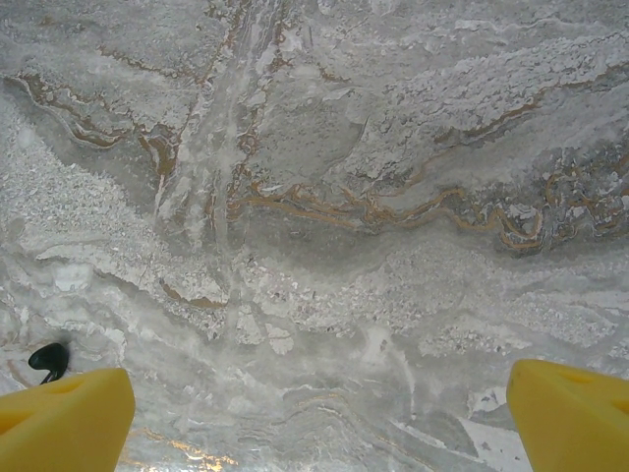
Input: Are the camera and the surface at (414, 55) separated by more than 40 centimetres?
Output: no
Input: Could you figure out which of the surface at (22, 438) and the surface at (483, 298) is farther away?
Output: surface at (483, 298)
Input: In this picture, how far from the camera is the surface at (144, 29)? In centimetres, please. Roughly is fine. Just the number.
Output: 22
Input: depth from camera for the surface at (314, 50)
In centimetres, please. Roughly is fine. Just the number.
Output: 20
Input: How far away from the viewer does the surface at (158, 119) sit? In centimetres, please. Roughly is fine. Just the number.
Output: 21
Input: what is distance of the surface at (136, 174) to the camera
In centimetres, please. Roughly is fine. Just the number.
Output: 21
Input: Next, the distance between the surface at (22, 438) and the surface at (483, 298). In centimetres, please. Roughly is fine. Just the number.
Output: 17
